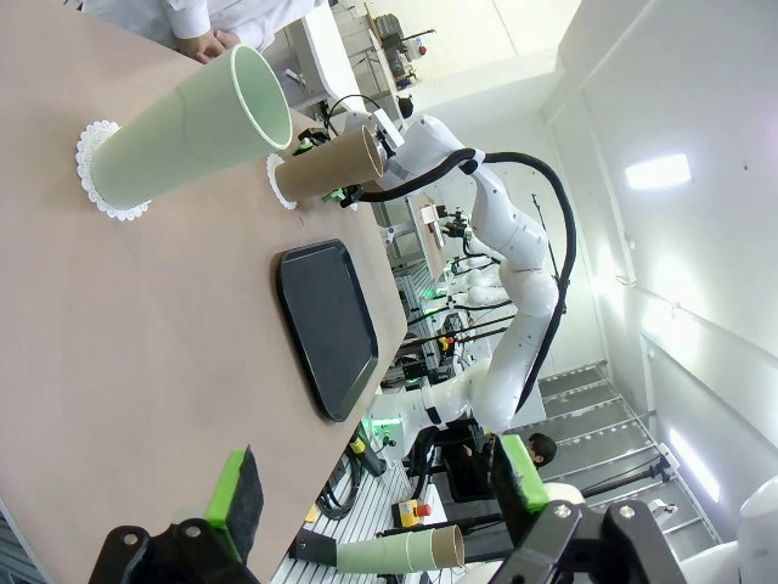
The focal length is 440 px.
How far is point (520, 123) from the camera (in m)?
4.832
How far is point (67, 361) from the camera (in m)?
0.239
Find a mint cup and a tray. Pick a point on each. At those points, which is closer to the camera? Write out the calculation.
Mint cup: at (196, 127), depth: about 26.5 cm
Tray: at (327, 323), depth: about 75.4 cm
Depths: 26.5 < 75.4
Closer to the camera: mint cup
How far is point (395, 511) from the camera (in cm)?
121.6
